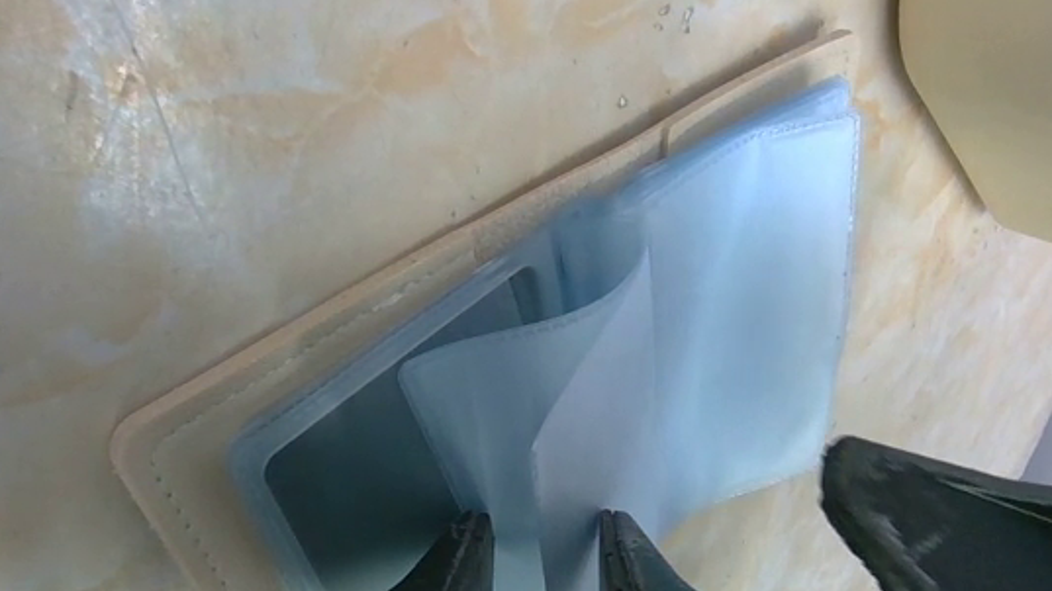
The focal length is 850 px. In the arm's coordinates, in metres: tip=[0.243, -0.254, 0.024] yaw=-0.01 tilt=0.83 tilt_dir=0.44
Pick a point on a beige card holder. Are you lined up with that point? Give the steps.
Beige card holder: at (171, 439)
Where the gripper would land, going straight down: (530, 521)
Error right in the image ≈ -0.052 m
Error up in the image ≈ 0.035 m
Image right, in the arm's axes = (cos(yaw), sin(yaw)) = (cos(-0.01), sin(-0.01)) = (1.000, -0.010)
Image up, in the arm's axes = (-sin(yaw), cos(yaw)) = (0.010, 1.000)
Move = error right * image right + error up * image up = -0.052 * (1.000, -0.010) + 0.035 * (0.010, 1.000) = (-0.052, 0.036) m
Target = tip + move = (0.243, -0.254) + (-0.052, 0.036) = (0.191, -0.218) m
Length of the move = sqrt((-0.052)^2 + 0.036^2) = 0.063 m
Lined up (within 0.02 m)? 0.063 >= 0.02, so no
